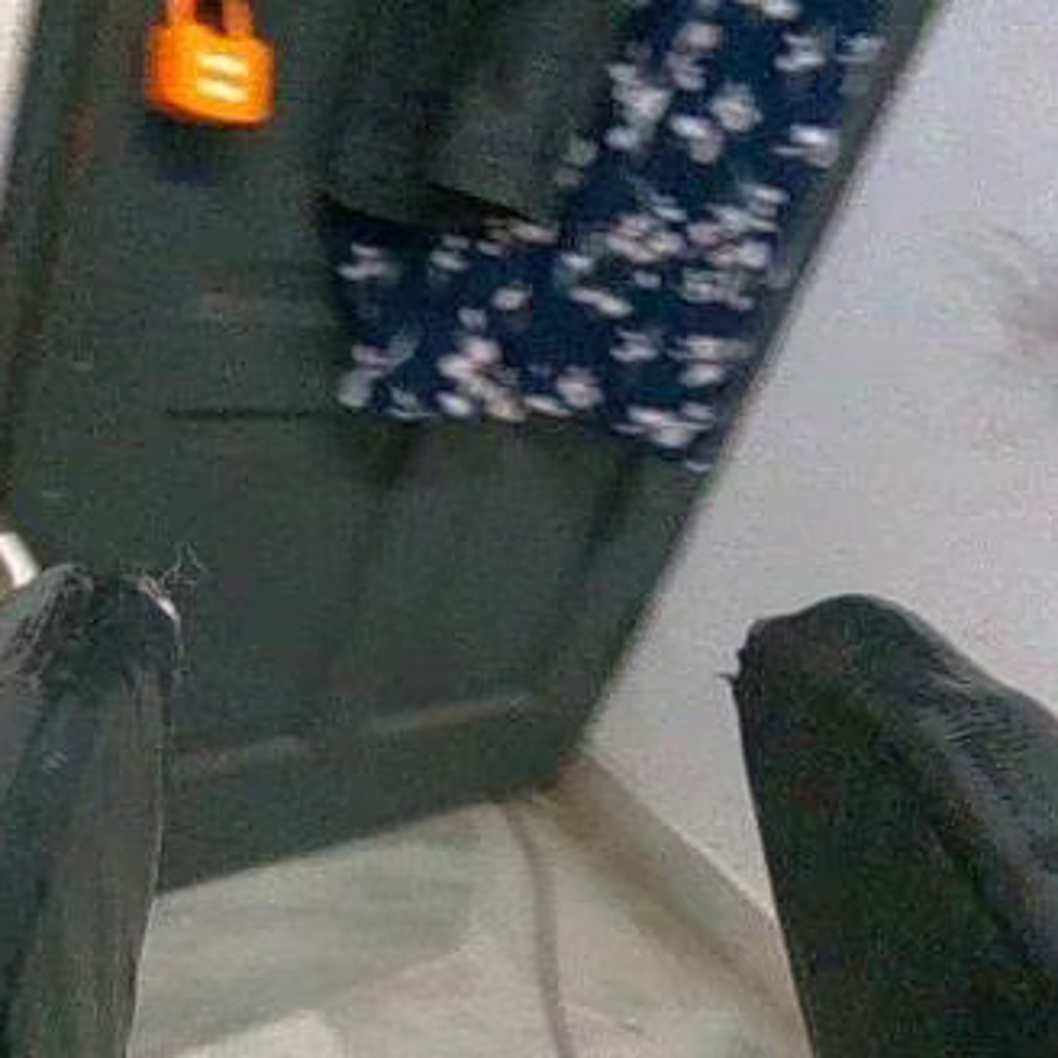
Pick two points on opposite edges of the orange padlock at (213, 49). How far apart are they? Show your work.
Real size ≈ 7.0 cm
Endpoints: (146, 49), (269, 49)
Apparent size = 269 - 146 = 123 px
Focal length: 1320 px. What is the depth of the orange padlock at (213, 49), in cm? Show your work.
Depth = focal length · real size / apparent size = 1320 · 7.0 / 123 = 75.1 cm
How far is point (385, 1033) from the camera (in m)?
1.121
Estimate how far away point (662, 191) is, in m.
1.011
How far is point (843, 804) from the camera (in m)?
0.082
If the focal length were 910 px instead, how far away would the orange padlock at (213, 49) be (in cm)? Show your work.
Depth = focal length · real size / apparent size = 910 · 7.0 / 123 = 51.8 cm
